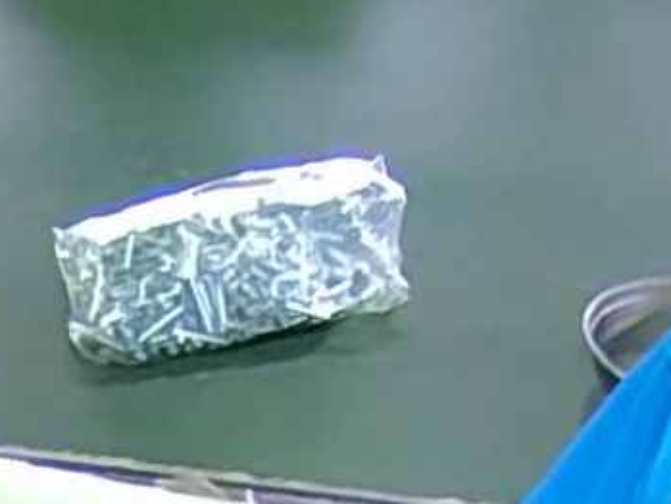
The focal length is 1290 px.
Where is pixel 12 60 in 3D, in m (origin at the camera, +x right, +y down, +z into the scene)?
(-0.371, -0.221, 1.467)

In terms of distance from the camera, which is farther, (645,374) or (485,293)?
(485,293)

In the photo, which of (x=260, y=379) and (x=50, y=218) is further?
(x=50, y=218)

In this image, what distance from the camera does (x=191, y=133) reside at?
139.9 centimetres

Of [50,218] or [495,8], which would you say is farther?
[495,8]

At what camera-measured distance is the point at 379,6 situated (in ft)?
4.640

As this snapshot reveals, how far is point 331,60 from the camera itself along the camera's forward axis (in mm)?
1429

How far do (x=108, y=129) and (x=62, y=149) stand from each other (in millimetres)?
86

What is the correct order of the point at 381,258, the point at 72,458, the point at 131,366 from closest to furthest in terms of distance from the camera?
the point at 72,458 → the point at 131,366 → the point at 381,258

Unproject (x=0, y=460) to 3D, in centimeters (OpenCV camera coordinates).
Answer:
(-21.2, 13.2, 80.5)

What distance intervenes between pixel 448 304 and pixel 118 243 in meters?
0.275

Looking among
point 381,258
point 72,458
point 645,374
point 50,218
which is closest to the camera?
point 645,374

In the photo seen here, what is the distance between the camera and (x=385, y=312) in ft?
3.337

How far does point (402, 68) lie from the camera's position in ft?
4.616

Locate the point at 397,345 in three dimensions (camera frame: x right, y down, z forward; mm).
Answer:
(47, 72, 1002)

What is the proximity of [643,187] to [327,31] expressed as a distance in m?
0.398

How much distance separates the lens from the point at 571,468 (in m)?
0.303

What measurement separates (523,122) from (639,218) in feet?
0.509

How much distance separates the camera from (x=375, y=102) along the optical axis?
4.619 ft

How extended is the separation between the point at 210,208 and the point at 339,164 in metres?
0.109

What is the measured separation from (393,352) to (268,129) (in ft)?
1.640

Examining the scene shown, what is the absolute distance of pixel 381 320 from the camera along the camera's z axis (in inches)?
39.61

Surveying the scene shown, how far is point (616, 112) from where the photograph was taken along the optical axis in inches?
54.74
